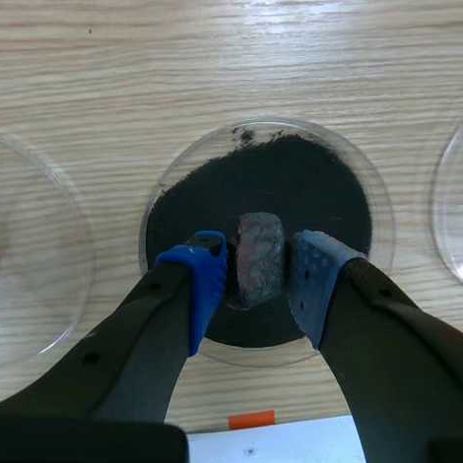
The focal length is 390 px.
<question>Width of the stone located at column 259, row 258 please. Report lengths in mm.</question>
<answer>17 mm.</answer>
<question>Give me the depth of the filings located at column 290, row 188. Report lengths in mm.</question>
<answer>145 mm.</answer>
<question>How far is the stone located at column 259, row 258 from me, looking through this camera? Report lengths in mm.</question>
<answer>124 mm.</answer>
